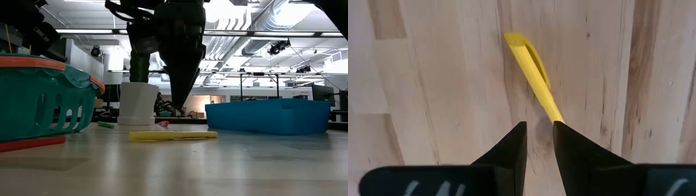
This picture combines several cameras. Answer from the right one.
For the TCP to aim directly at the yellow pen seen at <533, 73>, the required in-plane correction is 0.5 centimetres to the left and 2.6 centimetres up.
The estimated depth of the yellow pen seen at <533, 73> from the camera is 13.3 centimetres.
